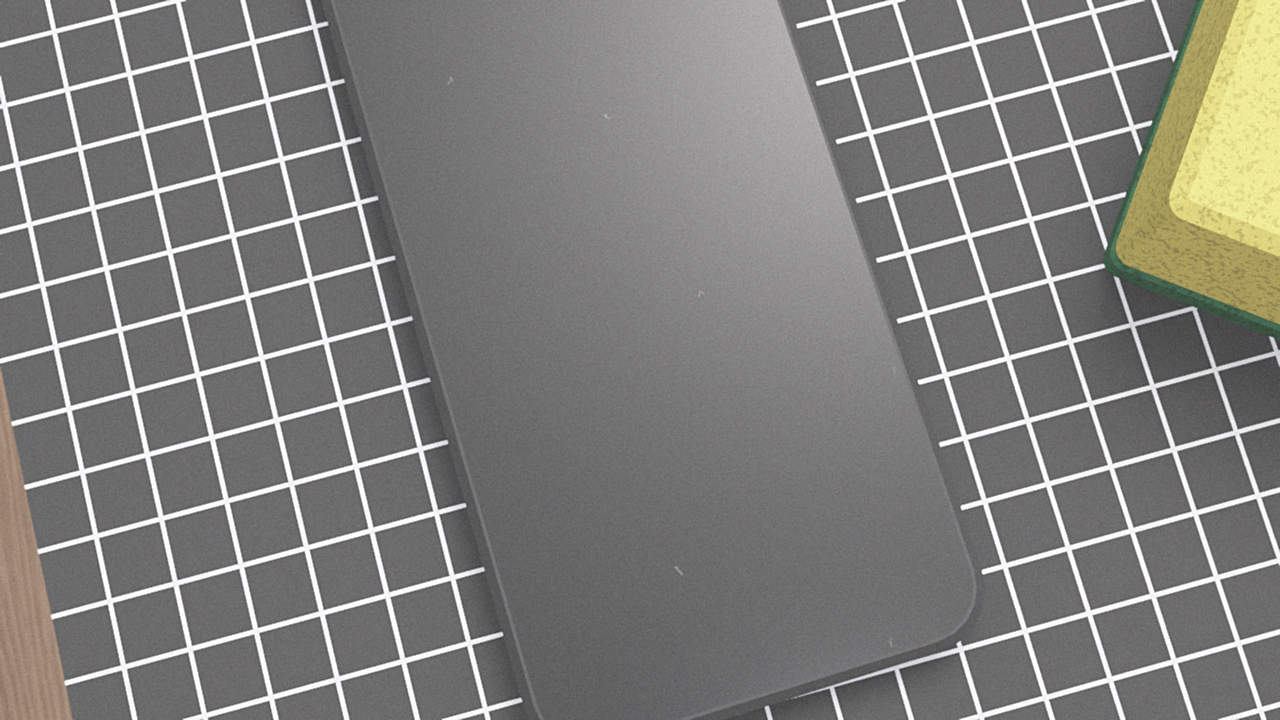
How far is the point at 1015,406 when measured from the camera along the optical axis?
0.832ft

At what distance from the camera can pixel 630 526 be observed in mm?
242

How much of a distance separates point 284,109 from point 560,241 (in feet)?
0.164

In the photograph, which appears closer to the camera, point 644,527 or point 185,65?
point 644,527

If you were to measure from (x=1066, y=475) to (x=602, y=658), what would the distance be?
7.4 centimetres

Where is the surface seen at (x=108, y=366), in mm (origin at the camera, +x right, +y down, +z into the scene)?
(-80, 1, 254)

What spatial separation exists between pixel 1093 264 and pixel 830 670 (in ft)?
0.245

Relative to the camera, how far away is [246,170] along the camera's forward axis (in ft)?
0.854

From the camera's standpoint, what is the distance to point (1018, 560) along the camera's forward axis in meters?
0.249

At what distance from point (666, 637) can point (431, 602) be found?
1.41 inches

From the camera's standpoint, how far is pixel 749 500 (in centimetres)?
24.3

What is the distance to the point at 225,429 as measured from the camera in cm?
25.3

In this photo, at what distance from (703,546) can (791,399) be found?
2.5 centimetres

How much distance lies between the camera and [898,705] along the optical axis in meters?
0.245

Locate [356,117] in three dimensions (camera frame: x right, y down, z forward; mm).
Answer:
(-43, -37, 255)

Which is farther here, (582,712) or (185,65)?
(185,65)

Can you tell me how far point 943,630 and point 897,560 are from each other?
0.038 ft

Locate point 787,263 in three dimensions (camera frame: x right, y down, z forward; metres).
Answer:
(0.022, -0.014, 0.249)

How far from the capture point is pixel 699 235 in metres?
0.250

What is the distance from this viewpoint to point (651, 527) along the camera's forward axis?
24.2 cm
